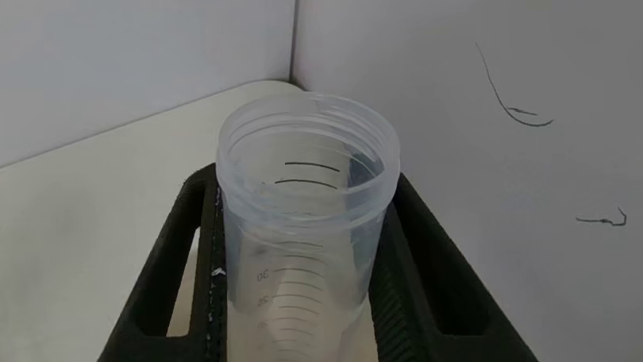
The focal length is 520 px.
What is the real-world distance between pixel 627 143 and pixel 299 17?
0.590 feet

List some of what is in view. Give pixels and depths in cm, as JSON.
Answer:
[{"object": "empty tube", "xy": [306, 225], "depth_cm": 9.4}]

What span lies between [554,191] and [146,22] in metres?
0.183

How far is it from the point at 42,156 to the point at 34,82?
49mm

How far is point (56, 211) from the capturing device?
241 millimetres

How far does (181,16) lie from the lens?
24.2cm

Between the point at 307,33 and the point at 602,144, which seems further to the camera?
the point at 307,33

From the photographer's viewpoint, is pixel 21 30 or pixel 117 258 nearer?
pixel 21 30

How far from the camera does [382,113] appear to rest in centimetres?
23.6

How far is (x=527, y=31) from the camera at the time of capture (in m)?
0.152

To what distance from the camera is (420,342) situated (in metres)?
0.079

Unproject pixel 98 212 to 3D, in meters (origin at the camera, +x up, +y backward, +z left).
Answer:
(-0.015, -0.243, 0.111)

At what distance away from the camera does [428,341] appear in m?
0.078

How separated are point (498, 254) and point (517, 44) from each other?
0.079 metres

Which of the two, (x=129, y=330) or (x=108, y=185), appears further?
(x=108, y=185)

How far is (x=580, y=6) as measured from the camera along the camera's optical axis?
136 mm

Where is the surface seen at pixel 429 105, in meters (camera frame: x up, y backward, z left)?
(0.028, -0.203, -0.040)

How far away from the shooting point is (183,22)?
24.6cm
